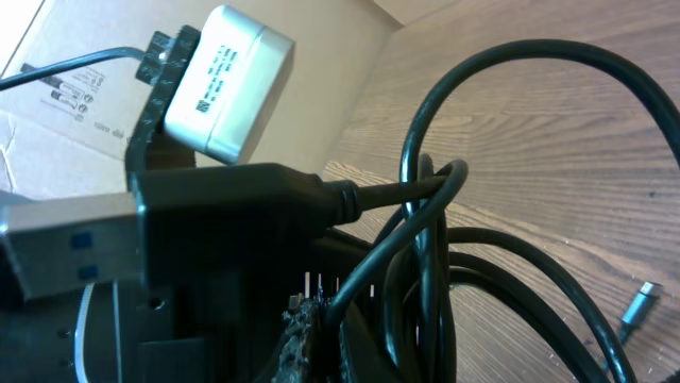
which one is more distant the spot at (x=230, y=269) or the spot at (x=491, y=29)
Answer in a sentence.

The farther one is the spot at (x=491, y=29).

how much farther is the spot at (x=630, y=127) compared to the spot at (x=164, y=338)
Report lengths in cm. Tell me briefly.

20.8 centimeters.

how far is it the spot at (x=630, y=127) to the spot at (x=164, y=338)
Report lengths in cm. Tell me briefly.

Estimated: 37.3 centimeters.

